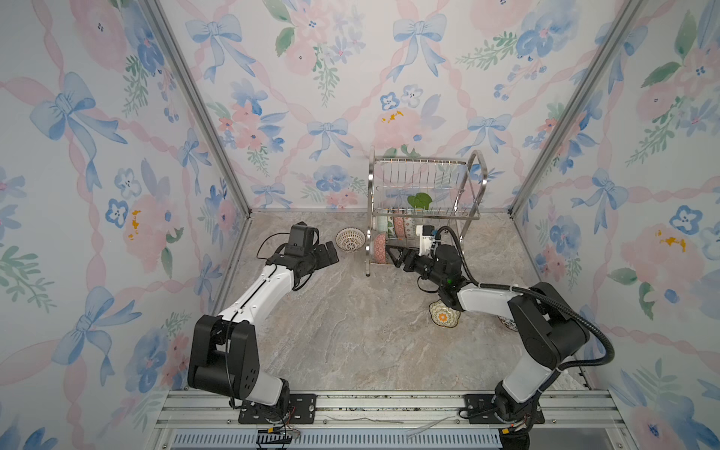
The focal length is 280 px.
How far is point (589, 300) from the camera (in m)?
0.848
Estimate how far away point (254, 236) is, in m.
1.146
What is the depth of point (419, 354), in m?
0.849
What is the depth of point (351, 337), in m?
0.883
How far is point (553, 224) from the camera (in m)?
1.021
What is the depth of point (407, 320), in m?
0.917
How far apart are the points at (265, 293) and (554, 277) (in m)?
1.003
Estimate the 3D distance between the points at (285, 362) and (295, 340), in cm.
6.8
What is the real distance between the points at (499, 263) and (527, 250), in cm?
19.3
